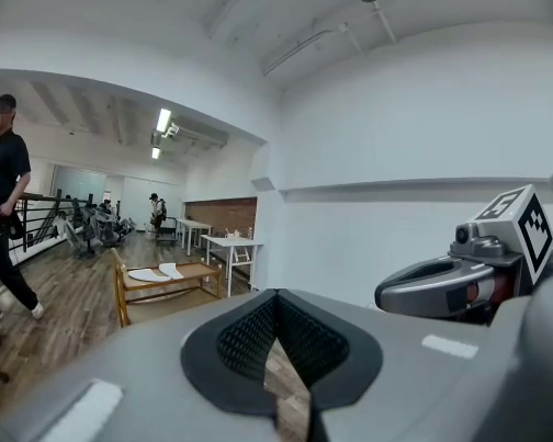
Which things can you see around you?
I can see people, a wooden-framed piece of furniture with white items on it, white tables, a railing, ceiling lights, and a grey device with a black-and-white marker cube.
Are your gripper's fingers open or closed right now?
Closed, with the tips together.
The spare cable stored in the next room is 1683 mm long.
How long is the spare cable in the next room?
1683 mm
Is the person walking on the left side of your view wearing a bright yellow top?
No, the top is black.
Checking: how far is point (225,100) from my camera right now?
About 1.60 meters
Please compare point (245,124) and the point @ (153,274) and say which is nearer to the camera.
The point @ (153,274)
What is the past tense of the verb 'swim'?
Swam
